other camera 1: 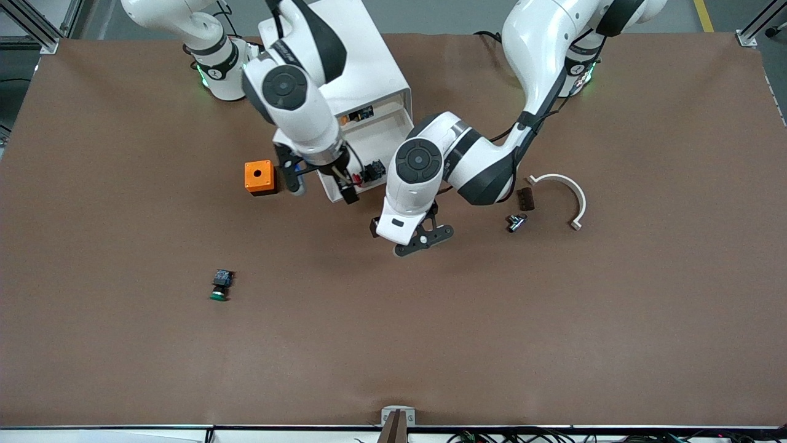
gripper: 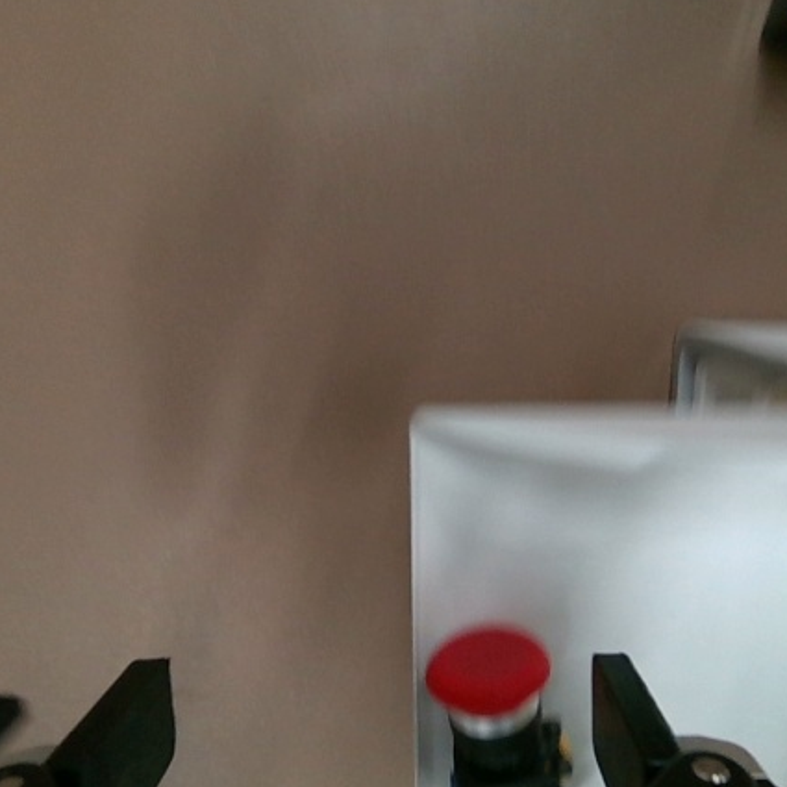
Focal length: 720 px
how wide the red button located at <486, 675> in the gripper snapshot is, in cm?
Around 4 cm.
